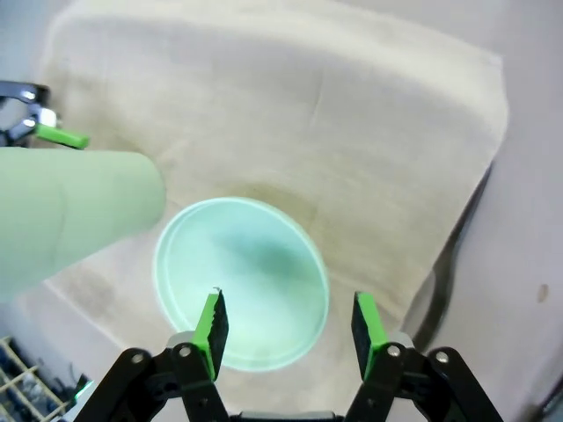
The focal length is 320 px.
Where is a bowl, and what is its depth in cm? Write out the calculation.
Pixel: (242, 281)
Edges: (166, 225), (318, 336)
Size in pixels = sqrt((318 - 166)^2 + (336 - 225)^2) = 188 px
Actual size: about 11.6 cm
Distance from the camera = focal length * actual size / size in pixels = 320 * 11.6 / 188 = 19.7 cm
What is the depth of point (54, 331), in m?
0.355
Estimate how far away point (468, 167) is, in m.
0.166
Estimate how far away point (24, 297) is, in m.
0.369
